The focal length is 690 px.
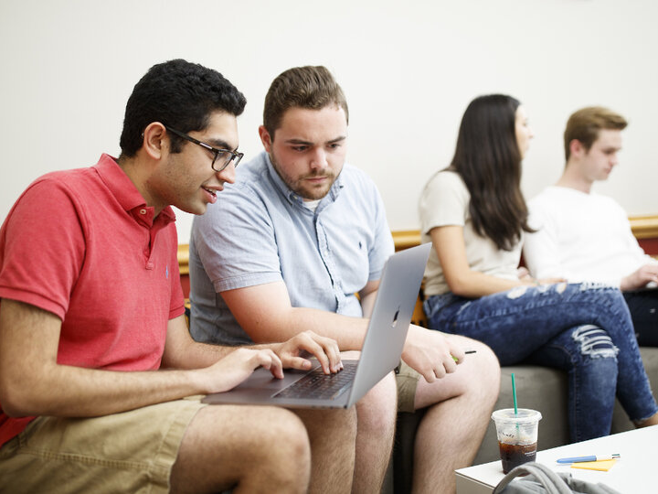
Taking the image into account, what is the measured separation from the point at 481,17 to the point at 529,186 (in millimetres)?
755

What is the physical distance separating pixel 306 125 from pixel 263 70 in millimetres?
902

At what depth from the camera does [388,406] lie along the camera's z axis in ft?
4.77

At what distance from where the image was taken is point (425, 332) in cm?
148

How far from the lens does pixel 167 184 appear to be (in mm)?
1267

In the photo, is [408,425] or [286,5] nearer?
[408,425]

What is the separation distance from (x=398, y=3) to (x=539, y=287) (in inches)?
52.1

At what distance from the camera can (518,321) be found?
1.96m

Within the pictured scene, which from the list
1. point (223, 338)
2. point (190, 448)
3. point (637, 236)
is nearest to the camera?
point (190, 448)

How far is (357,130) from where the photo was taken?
8.53 ft

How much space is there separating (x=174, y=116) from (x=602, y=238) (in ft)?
6.10

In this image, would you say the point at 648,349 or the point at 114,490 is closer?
the point at 114,490

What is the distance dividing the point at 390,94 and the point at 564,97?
0.96 metres

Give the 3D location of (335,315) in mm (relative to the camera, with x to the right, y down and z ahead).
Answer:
(15, 153, 1542)

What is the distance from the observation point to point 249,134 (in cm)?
236

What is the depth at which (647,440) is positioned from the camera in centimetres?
134

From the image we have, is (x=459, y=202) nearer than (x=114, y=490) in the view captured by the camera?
No

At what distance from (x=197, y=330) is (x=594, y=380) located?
107 cm

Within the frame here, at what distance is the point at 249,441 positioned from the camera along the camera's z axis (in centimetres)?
103

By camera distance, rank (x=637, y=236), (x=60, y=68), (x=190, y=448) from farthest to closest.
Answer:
(x=637, y=236), (x=60, y=68), (x=190, y=448)

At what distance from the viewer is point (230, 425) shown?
1041 millimetres

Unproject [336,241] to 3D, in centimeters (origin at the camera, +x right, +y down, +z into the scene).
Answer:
(2, -1, 174)

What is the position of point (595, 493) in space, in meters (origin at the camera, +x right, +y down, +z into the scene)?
(0.39, 0.36, 1.01)
